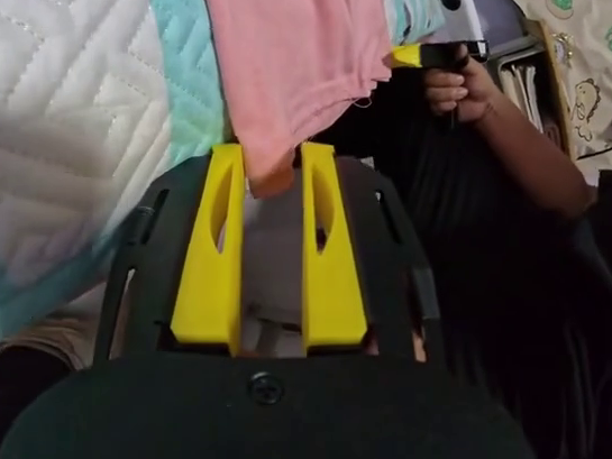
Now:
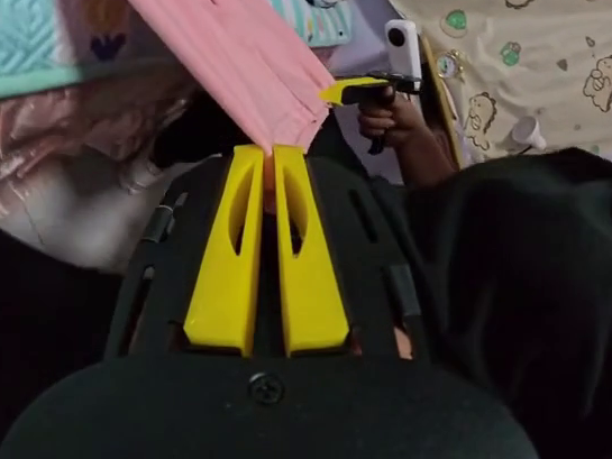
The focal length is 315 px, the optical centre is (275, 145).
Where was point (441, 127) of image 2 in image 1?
[555, 120]
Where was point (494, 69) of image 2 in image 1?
[600, 54]
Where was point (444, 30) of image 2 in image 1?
[550, 10]
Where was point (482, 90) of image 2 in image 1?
[587, 76]
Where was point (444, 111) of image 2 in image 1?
[560, 105]
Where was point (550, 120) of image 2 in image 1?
out of view
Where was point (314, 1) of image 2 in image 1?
out of view
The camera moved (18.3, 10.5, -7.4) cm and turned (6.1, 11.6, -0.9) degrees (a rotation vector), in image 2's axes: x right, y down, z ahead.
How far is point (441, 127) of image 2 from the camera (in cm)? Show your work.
Match in image 1: (555, 120)
Lens distortion: too large to triangulate
Depth by eye ≈ 122.9 cm
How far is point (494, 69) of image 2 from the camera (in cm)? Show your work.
Match in image 1: (600, 54)
Lens distortion: too large to triangulate
Depth by eye ≈ 137.9 cm
